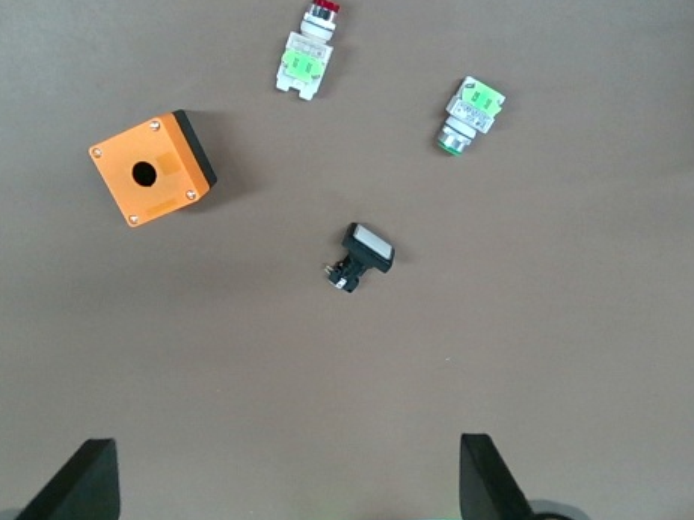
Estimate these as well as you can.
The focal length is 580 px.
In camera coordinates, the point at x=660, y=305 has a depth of 582 mm.
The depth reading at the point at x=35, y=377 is 640 mm.
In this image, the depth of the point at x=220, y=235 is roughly 569 mm.
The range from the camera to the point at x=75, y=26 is 501 mm.
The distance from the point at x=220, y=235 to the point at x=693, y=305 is 471 mm.
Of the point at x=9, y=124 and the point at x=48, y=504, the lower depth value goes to the point at x=48, y=504.
